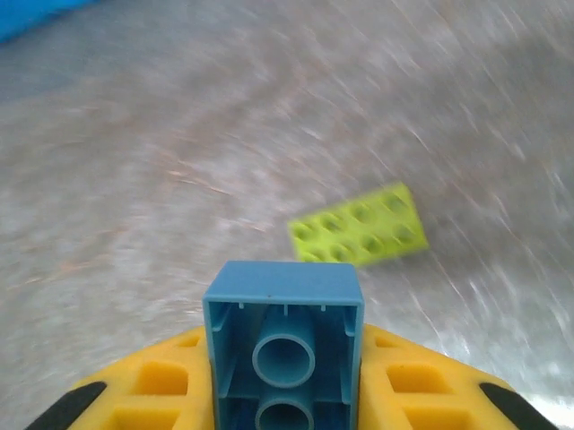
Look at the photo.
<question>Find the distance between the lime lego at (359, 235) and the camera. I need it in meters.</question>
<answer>0.175 meters.</answer>
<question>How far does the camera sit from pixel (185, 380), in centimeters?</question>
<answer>6.9 centimeters.</answer>
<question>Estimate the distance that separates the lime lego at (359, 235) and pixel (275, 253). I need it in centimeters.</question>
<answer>5.2 centimeters.</answer>
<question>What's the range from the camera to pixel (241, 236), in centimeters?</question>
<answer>21.2 centimeters.</answer>
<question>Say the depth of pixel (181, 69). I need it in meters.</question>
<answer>0.235 meters.</answer>
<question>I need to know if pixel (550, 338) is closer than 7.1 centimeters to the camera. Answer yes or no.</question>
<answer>No.</answer>
